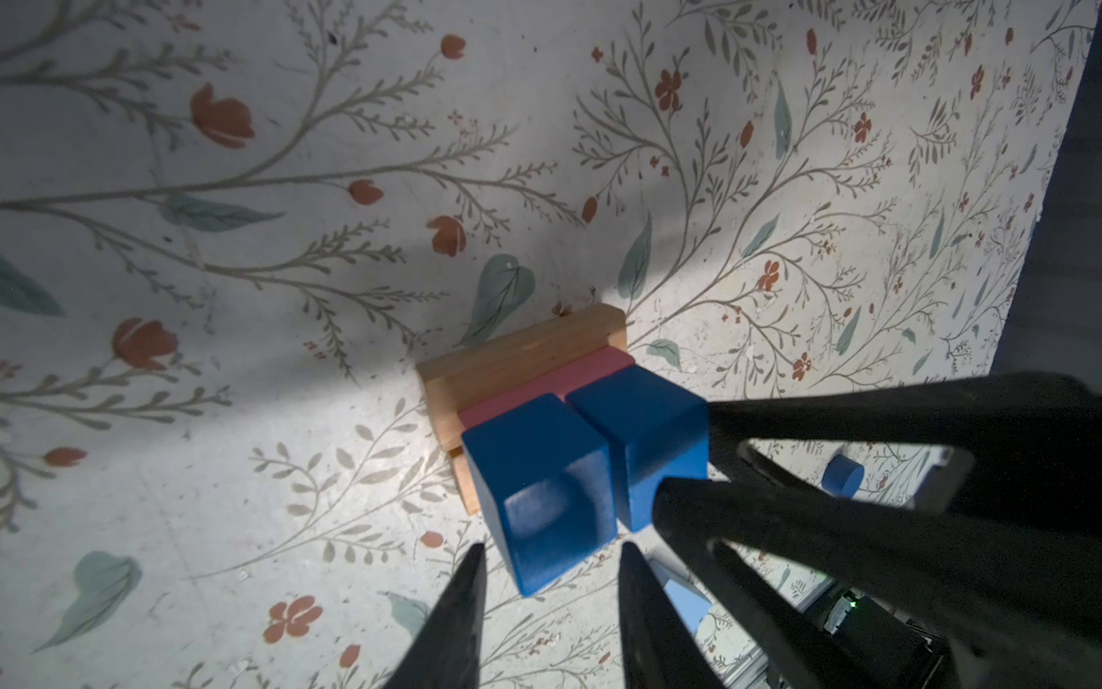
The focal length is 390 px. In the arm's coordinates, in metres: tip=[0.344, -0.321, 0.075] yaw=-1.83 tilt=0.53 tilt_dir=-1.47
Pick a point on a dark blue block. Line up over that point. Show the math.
Dark blue block: at (537, 455)
Where the gripper would land: (547, 567)
Gap right in the image ≈ 0.001 m
Gap up in the image ≈ 0.025 m
Image right, in the arm's axes = (cos(yaw), sin(yaw)) = (cos(-1.83), sin(-1.83)) = (-0.256, -0.967)
Image up, in the arm's axes = (-sin(yaw), cos(yaw)) = (0.967, -0.256)
Move = gap right × image right + gap up × image up = 0.001 × (-0.256, -0.967) + 0.025 × (0.967, -0.256) = (0.024, -0.007) m
Target = tip + move = (0.344, -0.321) + (0.024, -0.007) = (0.368, -0.328) m
Distance to move = √(0.024² + (-0.007)²) = 0.025 m
Lined up before the move (within 0.02 m)? 0.025 ≥ 0.02, so no
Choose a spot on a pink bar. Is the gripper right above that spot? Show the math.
Pink bar: at (587, 369)
Where the gripper would land: (547, 567)
Gap right in the image ≈ 0.034 m
Gap up in the image ≈ 0.032 m
Image right, in the arm's axes = (cos(yaw), sin(yaw)) = (cos(-1.83), sin(-1.83)) = (-0.256, -0.967)
Image up, in the arm's axes = (-sin(yaw), cos(yaw)) = (0.967, -0.256)
Move = gap right × image right + gap up × image up = 0.034 × (-0.256, -0.967) + 0.032 × (0.967, -0.256) = (0.022, -0.041) m
Target = tip + move = (0.344, -0.321) + (0.022, -0.041) = (0.366, -0.362) m
Distance to move = √(0.022² + (-0.041)²) = 0.047 m
Lined up (within 0.02 m)? 0.047 ≥ 0.02, so no
